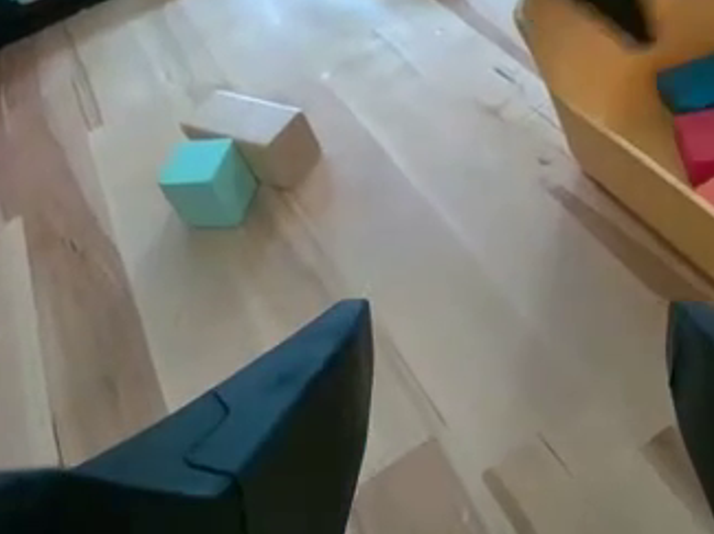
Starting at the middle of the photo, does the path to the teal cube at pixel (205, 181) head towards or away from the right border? away from
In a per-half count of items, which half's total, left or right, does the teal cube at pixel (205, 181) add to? left
